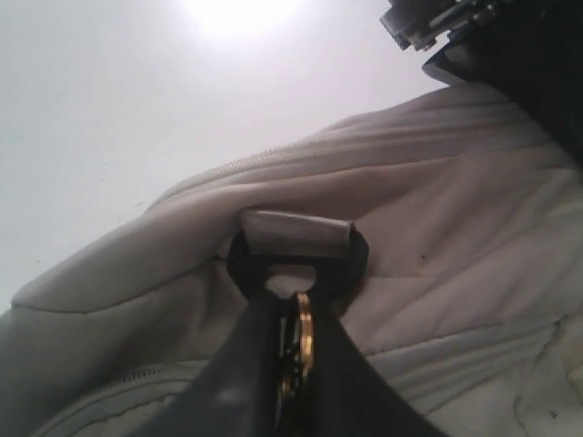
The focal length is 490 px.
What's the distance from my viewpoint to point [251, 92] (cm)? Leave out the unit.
40.4
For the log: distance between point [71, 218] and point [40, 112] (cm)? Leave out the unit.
11.0
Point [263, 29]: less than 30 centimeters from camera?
No
